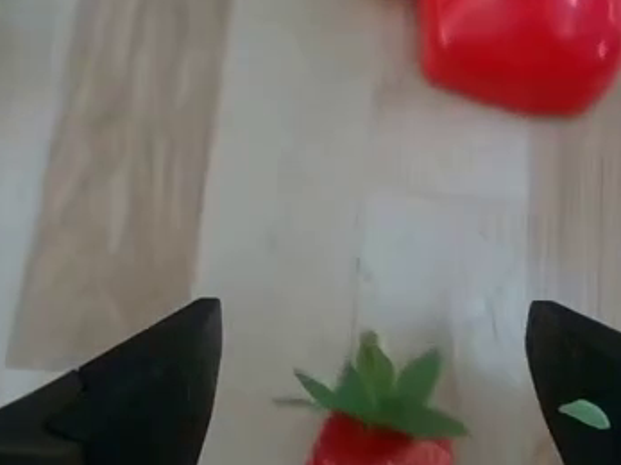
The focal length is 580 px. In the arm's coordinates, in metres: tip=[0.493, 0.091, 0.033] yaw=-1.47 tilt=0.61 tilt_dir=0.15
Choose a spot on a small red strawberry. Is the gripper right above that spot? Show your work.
Small red strawberry: at (374, 455)
Spot straight below the gripper: (369, 337)
Offset right in the picture ~ 0.000 m
Offset up in the picture ~ -0.026 m
Picture right, in the arm's axes = (cos(yaw), sin(yaw)) = (cos(-1.47), sin(-1.47)) = (0.101, -0.995)
Picture up, in the arm's axes = (-sin(yaw), cos(yaw)) = (0.995, 0.101)
Move = offset right * picture right + offset up * picture up = 0.000 * (0.101, -0.995) + (-0.026) * (0.995, 0.101) = (-0.026, -0.003) m
New position = tip + move = (0.493, 0.091) + (-0.026, -0.003) = (0.467, 0.088) m
Length of the move = sqrt((-0.026)**2 + (-0.003)**2) = 0.026 m
Lined up (within 0.02 m)? 0.026 >= 0.02, so no
